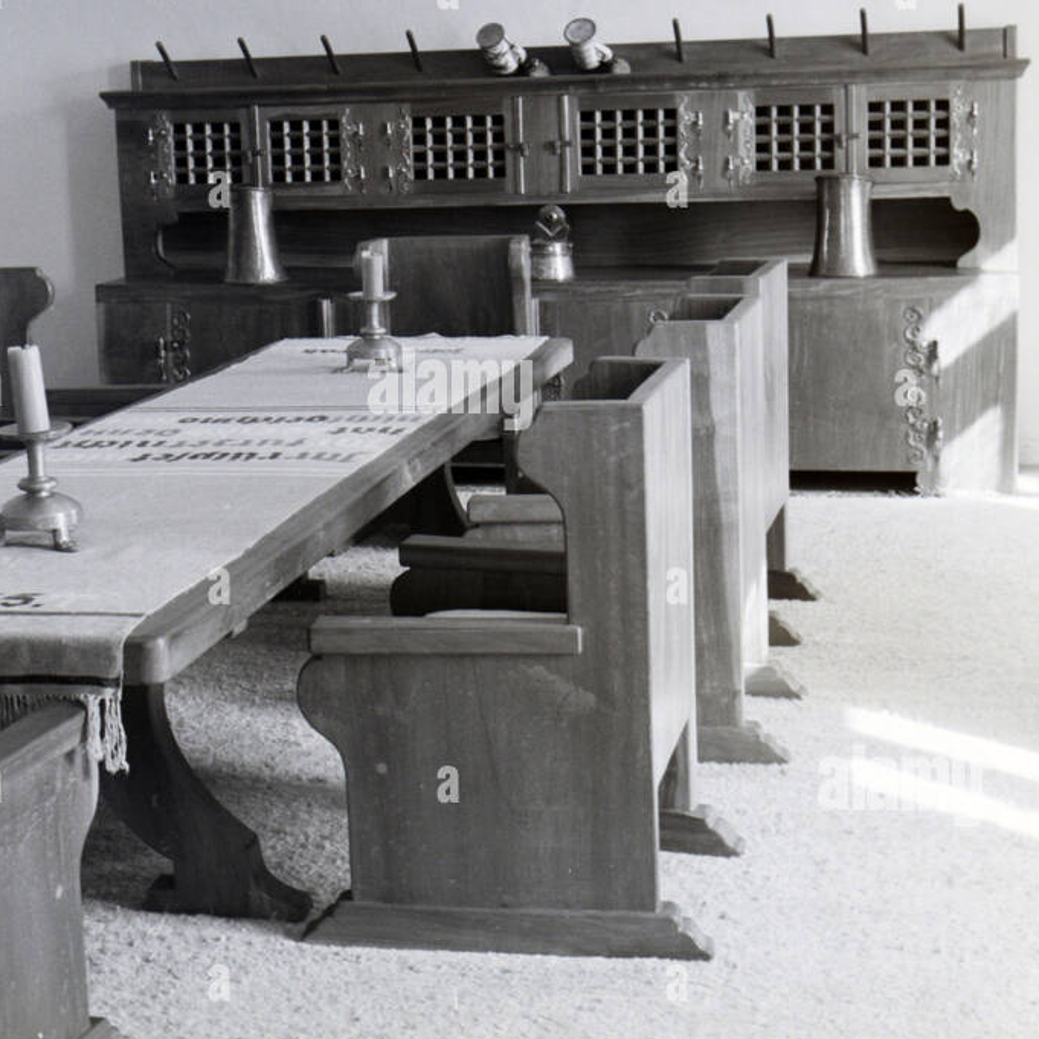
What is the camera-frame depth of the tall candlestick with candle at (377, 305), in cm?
469.1
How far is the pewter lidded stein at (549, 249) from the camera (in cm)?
652.7
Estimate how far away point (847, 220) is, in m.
6.238
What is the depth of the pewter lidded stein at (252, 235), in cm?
666.4
